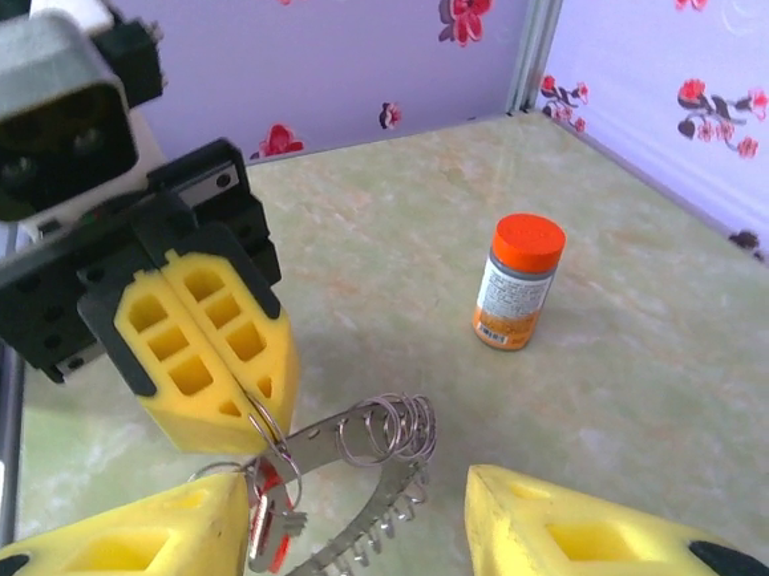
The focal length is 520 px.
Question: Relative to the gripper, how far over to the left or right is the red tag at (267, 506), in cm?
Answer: left 2.5 cm

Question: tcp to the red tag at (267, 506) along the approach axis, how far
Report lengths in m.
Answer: 0.041 m

